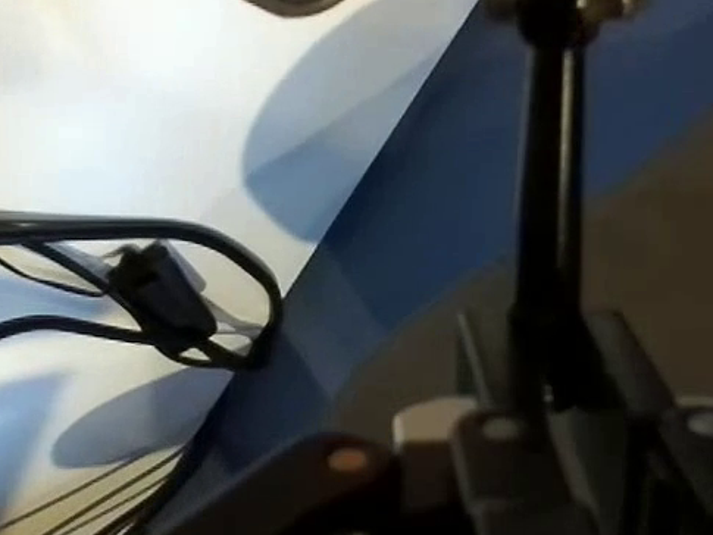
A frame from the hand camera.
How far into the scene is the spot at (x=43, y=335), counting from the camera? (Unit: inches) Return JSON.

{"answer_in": 20.3}

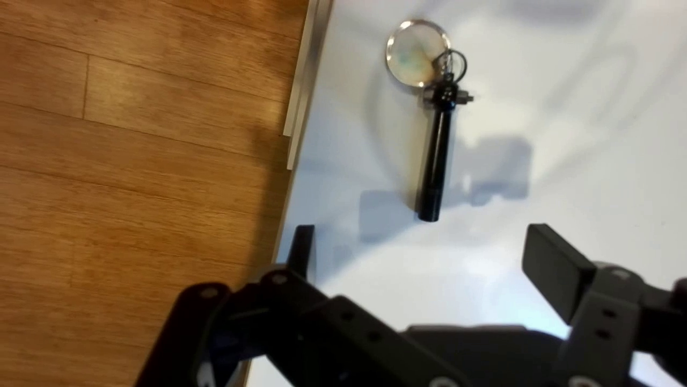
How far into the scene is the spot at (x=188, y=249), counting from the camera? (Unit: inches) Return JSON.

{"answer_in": 39.9}

